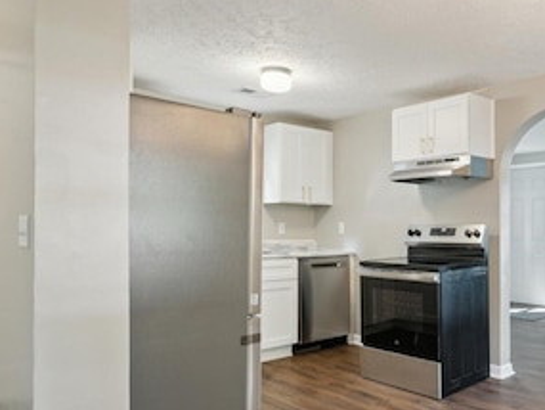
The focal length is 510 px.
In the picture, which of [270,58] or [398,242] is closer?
[270,58]

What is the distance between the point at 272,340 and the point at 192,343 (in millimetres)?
2258

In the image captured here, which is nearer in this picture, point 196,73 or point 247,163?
point 247,163

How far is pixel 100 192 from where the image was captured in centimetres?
217

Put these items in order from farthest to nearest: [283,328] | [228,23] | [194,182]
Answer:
1. [283,328]
2. [228,23]
3. [194,182]

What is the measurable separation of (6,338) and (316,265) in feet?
9.68

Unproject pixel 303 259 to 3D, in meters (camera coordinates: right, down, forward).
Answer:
(0.32, 0.54, 4.89)

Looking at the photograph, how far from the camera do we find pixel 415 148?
4.10 metres

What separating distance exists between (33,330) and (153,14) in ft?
6.07

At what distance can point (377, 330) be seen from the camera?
12.7ft

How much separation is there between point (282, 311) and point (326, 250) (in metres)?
1.11

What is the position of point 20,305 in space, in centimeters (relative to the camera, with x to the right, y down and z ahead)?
(-98, 42, 223)

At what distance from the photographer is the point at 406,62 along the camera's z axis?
141 inches

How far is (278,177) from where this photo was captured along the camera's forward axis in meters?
5.23

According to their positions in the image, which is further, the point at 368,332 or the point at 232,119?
the point at 368,332

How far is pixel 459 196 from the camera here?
13.7 ft

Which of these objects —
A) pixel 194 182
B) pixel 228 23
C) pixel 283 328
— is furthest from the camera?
pixel 283 328

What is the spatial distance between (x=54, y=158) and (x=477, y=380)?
3179 millimetres

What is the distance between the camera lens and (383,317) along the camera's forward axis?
3.85 m

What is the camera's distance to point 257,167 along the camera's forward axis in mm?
2662

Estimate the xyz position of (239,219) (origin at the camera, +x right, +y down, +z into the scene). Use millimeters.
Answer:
(-139, 84, 2601)

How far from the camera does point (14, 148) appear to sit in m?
2.39

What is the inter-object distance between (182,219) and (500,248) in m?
2.59
